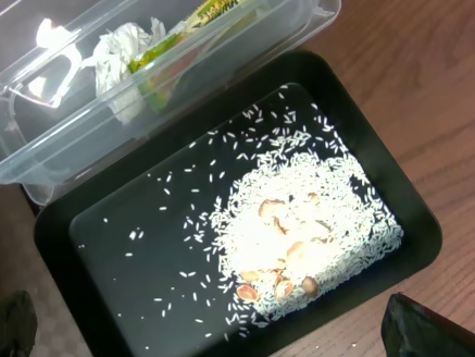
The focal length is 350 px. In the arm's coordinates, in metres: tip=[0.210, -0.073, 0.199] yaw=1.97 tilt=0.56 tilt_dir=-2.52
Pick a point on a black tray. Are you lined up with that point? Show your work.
Black tray: pixel (155, 354)
Going straight down, the gripper lands at: (238, 264)
Offset right in the picture ≈ -0.071 m
Offset up in the picture ≈ -0.078 m
Picture right, in the arm's axes = (cos(yaw), sin(yaw)) = (cos(1.97), sin(1.97)) = (-0.389, 0.921)
Picture up, in the arm's axes = (-sin(yaw), cos(yaw)) = (-0.921, -0.389)
Move = offset right · picture right + offset up · picture up = -0.071 · (-0.389, 0.921) + (-0.078) · (-0.921, -0.389) = (0.099, -0.035) m
New position = tip + move = (0.210, -0.073) + (0.099, -0.035) = (0.309, -0.108) m
Length of the move = √(0.099² + (-0.035)²) = 0.105 m
Lined up (within 0.02 m)? 0.105 ≥ 0.02, so no
